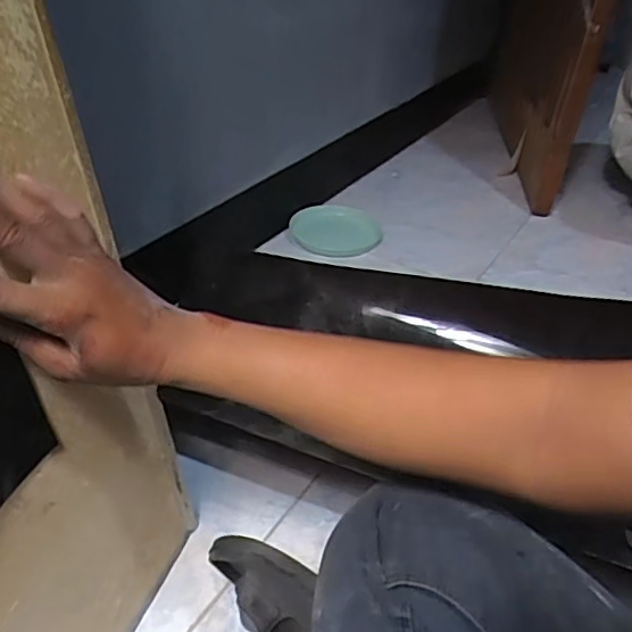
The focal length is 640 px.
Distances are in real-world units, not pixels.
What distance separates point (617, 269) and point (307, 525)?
91.9cm

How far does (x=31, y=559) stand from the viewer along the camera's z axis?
1.564 feet

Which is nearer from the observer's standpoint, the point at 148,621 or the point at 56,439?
the point at 56,439

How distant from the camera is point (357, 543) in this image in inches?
17.89

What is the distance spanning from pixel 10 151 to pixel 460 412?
0.33 metres

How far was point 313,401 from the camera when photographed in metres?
0.43

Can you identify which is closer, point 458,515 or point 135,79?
point 458,515

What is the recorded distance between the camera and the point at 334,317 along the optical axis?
39.32 inches

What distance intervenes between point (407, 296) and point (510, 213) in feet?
1.98

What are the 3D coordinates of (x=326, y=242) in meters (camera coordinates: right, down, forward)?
(0.021, -0.143, 1.259)

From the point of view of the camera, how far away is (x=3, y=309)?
0.37 m

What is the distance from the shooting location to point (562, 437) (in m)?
0.39

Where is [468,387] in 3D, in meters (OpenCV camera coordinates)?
(0.099, 0.046, 0.417)

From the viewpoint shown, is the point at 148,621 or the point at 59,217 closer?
the point at 59,217

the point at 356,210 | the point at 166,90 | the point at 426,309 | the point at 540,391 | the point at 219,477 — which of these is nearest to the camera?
the point at 540,391

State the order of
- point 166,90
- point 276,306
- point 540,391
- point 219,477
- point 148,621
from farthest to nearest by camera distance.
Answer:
point 166,90 > point 276,306 > point 219,477 > point 148,621 > point 540,391

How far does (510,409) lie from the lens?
0.41 m

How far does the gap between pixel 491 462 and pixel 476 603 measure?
3.59 inches

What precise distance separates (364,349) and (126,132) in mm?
1176

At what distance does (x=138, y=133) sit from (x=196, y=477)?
93.5cm

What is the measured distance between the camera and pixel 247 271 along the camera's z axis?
3.440 feet

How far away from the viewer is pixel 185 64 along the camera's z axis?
1120 mm

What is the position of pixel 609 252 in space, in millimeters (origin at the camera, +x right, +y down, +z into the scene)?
(621, -133, 1361)
